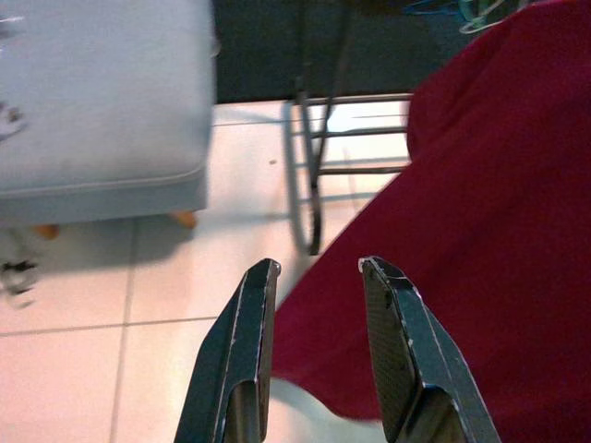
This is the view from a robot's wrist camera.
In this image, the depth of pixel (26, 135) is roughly 24.9 in.
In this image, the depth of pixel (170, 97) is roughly 27.1 in.
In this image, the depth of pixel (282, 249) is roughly 37.0 in.
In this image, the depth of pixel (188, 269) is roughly 36.1 in.
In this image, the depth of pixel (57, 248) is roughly 36.6 in.
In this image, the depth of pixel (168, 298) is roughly 34.8 in.
